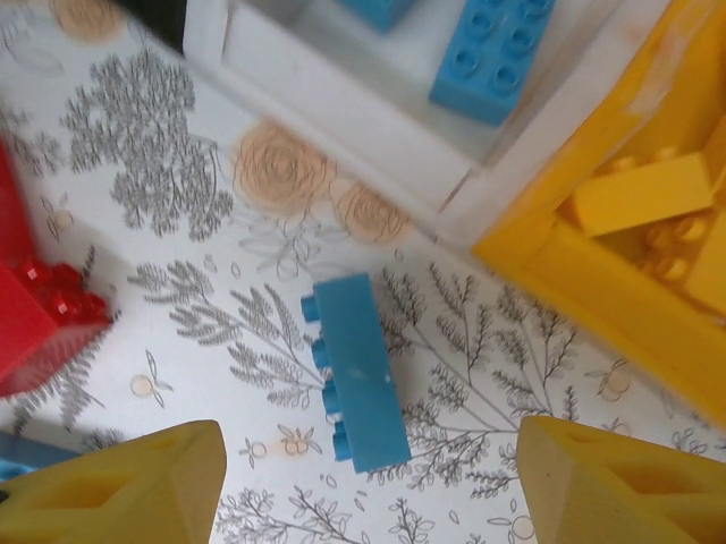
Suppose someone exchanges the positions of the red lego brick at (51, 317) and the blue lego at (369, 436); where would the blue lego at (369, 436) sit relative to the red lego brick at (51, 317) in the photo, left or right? left
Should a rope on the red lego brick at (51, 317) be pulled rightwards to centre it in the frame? yes
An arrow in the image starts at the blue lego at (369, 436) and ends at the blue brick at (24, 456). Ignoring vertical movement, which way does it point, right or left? left
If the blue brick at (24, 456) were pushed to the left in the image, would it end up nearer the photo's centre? no
